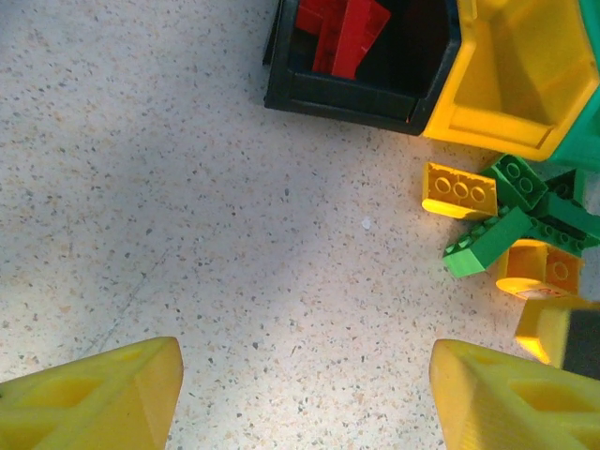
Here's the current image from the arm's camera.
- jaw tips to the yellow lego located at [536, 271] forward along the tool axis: 0.15 meters
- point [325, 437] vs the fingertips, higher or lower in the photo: lower
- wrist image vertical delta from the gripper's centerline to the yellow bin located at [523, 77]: up 0.04 meters
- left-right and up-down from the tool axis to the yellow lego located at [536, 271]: right 0.17 meters and down 0.07 meters
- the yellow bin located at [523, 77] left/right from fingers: right 0.19 meters
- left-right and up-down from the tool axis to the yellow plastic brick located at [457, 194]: right 0.11 meters and down 0.03 meters
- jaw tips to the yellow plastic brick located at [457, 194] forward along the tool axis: 0.19 meters
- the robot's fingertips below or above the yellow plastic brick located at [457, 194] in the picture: below
